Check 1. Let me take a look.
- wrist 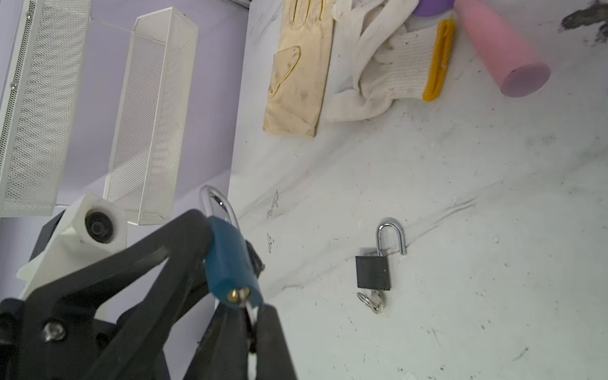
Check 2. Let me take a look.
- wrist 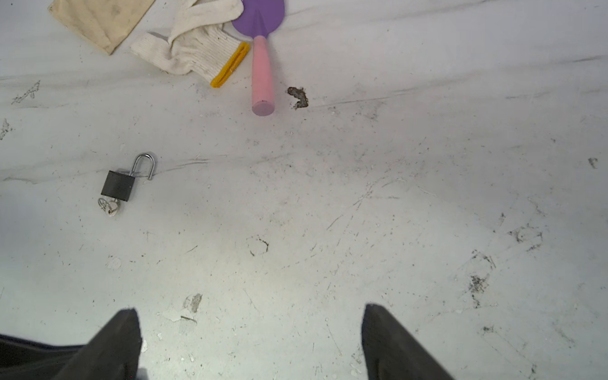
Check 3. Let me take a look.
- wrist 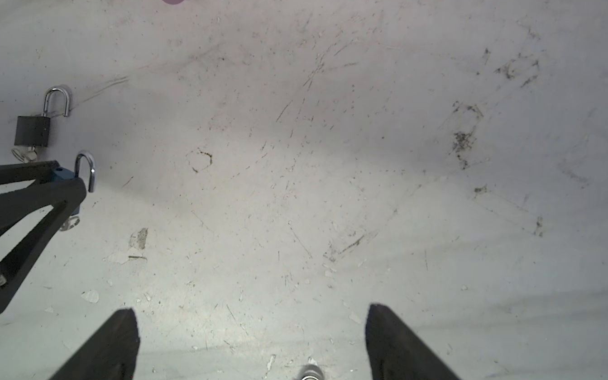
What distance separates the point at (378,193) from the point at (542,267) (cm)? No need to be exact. Roughly 12 centimeters.
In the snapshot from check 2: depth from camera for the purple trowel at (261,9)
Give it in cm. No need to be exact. Roughly 37 centimeters.
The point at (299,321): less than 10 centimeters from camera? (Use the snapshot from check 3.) No.
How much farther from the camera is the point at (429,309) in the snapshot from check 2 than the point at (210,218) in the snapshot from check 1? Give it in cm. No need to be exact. 23 centimeters.
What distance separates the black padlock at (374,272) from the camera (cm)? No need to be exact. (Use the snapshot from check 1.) Roughly 32 centimeters.
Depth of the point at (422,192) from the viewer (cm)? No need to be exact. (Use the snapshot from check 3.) Roughly 26 centimeters.
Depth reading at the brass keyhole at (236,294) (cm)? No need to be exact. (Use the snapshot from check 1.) Roughly 11 centimeters.
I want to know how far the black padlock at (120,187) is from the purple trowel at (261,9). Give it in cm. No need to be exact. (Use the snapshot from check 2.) Roughly 27 centimeters.
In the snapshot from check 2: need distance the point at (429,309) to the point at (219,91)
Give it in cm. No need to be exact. Roughly 31 centimeters.
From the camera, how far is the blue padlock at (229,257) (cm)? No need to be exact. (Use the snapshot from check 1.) Roughly 11 centimeters.
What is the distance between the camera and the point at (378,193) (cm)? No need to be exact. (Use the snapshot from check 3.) Roughly 26 centimeters.
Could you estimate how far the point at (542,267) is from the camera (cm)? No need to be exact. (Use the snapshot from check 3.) Roughly 26 centimeters.
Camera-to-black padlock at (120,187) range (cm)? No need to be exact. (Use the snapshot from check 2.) Roughly 33 centimeters.
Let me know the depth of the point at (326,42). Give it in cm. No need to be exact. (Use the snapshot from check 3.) Roughly 26 centimeters.
